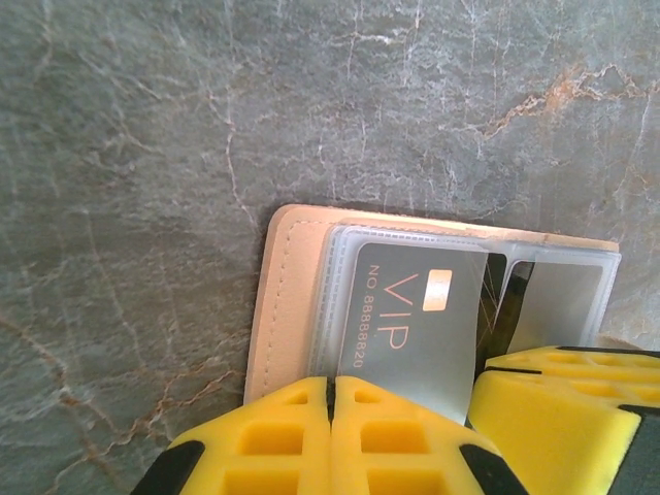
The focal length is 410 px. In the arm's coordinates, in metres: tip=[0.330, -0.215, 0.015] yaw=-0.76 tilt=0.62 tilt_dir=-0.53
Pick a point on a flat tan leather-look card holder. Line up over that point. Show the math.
Flat tan leather-look card holder: at (281, 310)
Going straight down, the gripper lands at: (313, 382)
Error right in the picture ~ -0.009 m
Error up in the picture ~ 0.024 m
Picture right, in the arm's axes = (cos(yaw), sin(yaw)) = (cos(-0.76), sin(-0.76)) = (0.725, -0.689)
Picture up, in the arm's axes = (-sin(yaw), cos(yaw)) = (0.689, 0.725)
Move = error right * picture right + error up * picture up = -0.009 * (0.725, -0.689) + 0.024 * (0.689, 0.725) = (0.010, 0.024) m
New position = tip + move = (0.330, -0.215) + (0.010, 0.024) = (0.340, -0.191) m
Length of the move = sqrt(0.010**2 + 0.024**2) = 0.026 m
Already lined up (within 0.02 m)? 0.026 >= 0.02, so no
